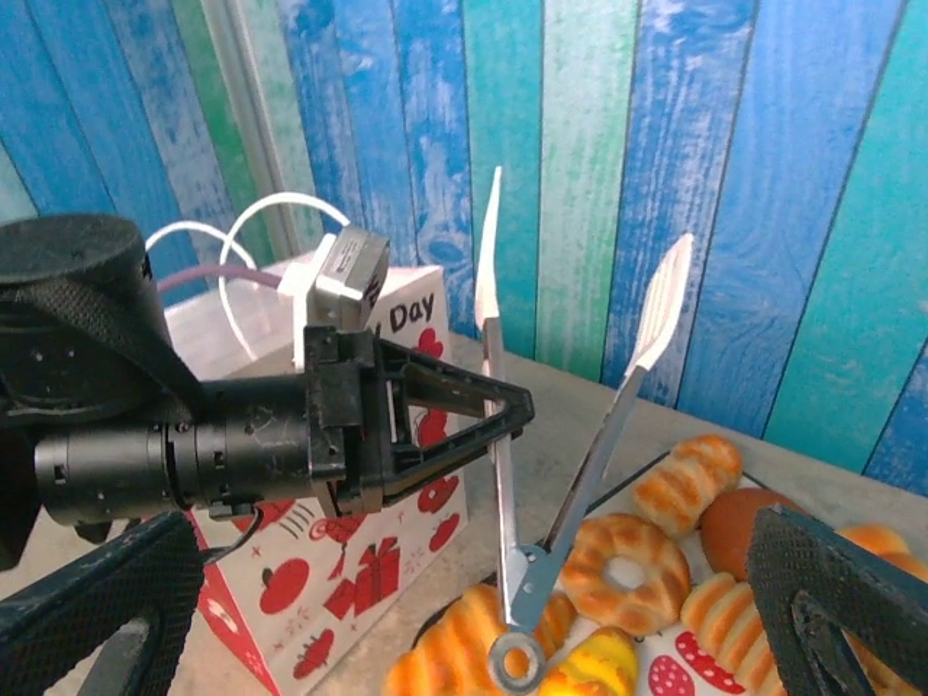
If this photo were printed on thin paper and viewed from the back against a light, which side would the croissant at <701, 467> be on, left or right?
left
With x growing to the right, is centre_x minus the tray at <669, 663>'s x less than zero?
yes
Tapping the croissant on its right edge sends it which way, away from the centre or toward the centre of the image?
toward the centre
Does a rightward nudge carry the brown bun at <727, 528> toward the centre or away from the centre of the image?
away from the centre
Would the brown bun have to move leftward in the picture to reach its centre?
yes
